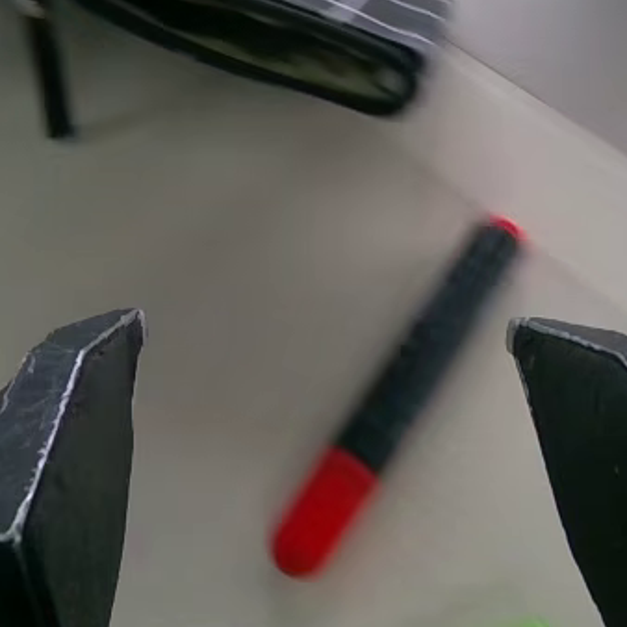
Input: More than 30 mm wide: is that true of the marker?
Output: Nope.
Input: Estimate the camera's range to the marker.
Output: 187 mm.
